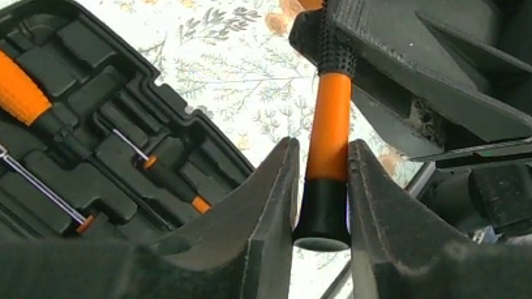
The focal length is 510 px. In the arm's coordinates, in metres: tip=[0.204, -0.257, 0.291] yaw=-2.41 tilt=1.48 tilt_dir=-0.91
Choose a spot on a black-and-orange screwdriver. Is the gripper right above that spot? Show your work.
Black-and-orange screwdriver: pixel (320, 231)
Where the gripper would land: (320, 148)
Error right in the image ≈ -0.008 m
Error up in the image ≈ -0.029 m
Image right, in the arm's axes = (cos(yaw), sin(yaw)) = (cos(-2.41), sin(-2.41)) = (-0.744, -0.668)
Image up, in the arm's axes = (-sin(yaw), cos(yaw)) = (0.668, -0.744)
Move = error right · image right + error up · image up = -0.008 · (-0.744, -0.668) + (-0.029) · (0.668, -0.744) = (-0.013, 0.027) m
New position = tip + move = (0.204, -0.257) + (-0.013, 0.027) = (0.191, -0.230) m
Length of the move = √((-0.013)² + 0.027²) = 0.030 m
Lined up (within 0.02 m)? 0.030 ≥ 0.02, so no
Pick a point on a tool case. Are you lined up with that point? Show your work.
Tool case: pixel (99, 85)
Where the gripper would land: (320, 148)
Error right in the image ≈ -0.020 m
Error up in the image ≈ 0.154 m
Image right, in the arm's axes = (cos(yaw), sin(yaw)) = (cos(-2.41), sin(-2.41)) = (-0.744, -0.668)
Image up, in the arm's axes = (-sin(yaw), cos(yaw)) = (0.668, -0.744)
Move = error right · image right + error up · image up = -0.020 · (-0.744, -0.668) + 0.154 · (0.668, -0.744) = (0.118, -0.101) m
New position = tip + move = (0.204, -0.257) + (0.118, -0.101) = (0.322, -0.358) m
Length of the move = √(0.118² + (-0.101)²) = 0.155 m
Lined up (within 0.02 m)? 0.155 ≥ 0.02, so no
